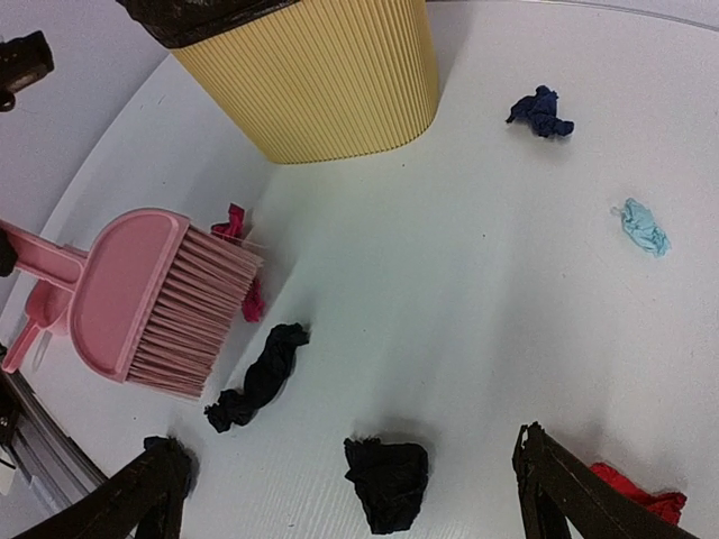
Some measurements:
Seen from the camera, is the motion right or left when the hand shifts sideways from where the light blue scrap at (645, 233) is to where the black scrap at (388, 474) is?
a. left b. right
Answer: a.
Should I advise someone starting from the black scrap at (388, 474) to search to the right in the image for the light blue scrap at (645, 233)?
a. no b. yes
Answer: b.
